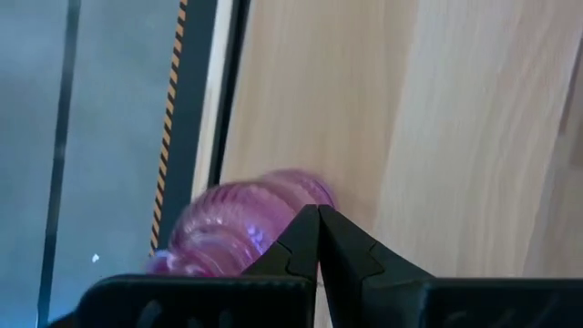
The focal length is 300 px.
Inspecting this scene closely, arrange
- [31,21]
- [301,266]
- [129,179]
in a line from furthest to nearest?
[31,21]
[129,179]
[301,266]

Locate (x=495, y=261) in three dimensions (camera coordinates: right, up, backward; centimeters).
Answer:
(11.9, -5.6, -17.1)

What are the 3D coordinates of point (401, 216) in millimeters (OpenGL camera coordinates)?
(67, -31, -184)

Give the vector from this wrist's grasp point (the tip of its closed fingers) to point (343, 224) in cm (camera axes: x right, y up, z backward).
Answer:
(0.5, 0.2, 2.3)

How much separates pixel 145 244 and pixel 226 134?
1260 millimetres

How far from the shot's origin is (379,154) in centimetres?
18.5

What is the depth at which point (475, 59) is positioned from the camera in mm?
170

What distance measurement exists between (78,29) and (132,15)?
0.304m

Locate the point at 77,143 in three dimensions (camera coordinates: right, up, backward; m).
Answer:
(-1.013, 0.108, -1.373)

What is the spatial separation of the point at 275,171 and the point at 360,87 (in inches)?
3.03

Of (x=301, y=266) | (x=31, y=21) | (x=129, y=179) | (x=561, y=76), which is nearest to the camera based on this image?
(x=301, y=266)

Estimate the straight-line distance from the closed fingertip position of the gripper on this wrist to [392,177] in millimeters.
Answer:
92

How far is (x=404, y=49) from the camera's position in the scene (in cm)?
17.9

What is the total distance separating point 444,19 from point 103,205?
1.532 metres

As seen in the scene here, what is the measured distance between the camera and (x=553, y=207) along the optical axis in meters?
0.200

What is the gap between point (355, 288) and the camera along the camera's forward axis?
6.3 cm

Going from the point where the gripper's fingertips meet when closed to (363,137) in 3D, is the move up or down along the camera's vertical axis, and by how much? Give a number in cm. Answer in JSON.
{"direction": "up", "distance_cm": 3.8}

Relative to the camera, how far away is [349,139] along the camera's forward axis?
0.619 ft

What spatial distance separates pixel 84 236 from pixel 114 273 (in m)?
0.235

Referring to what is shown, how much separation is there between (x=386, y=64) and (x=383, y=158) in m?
0.058

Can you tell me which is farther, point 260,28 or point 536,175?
point 260,28

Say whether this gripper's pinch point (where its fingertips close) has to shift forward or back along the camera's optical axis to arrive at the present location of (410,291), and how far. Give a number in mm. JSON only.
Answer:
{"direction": "back", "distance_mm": 68}

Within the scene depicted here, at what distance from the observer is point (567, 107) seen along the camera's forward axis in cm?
19.6

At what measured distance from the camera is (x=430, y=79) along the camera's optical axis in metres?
0.176

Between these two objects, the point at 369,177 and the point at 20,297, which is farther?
the point at 20,297

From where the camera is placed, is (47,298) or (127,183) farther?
(47,298)

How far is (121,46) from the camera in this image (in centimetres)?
130.1
